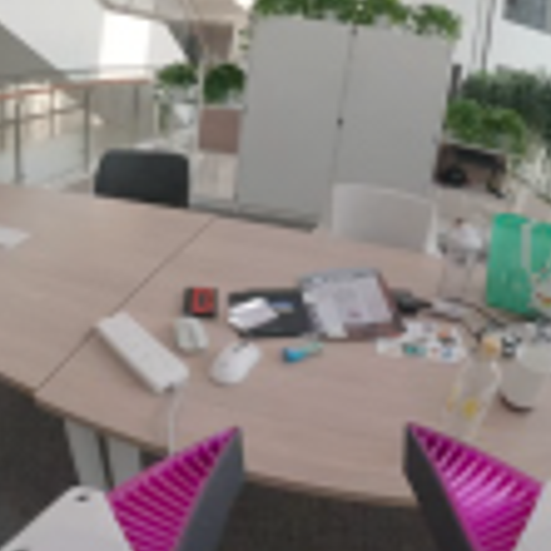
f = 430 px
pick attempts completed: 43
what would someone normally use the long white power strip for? Plugging several electrical devices into one outlet.
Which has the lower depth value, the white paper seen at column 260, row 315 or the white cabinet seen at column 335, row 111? The white paper
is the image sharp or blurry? It's fairly blurry and low-res, so small details and text can't be made out.
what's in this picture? A cluttered light-wood table in a bright office with chairs, a tall cabinet and plants behind it, seen past a gripper's magenta ribbed fingers.
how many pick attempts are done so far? 43 pick attempts are done.
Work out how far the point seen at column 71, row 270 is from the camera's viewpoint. 1.07 m
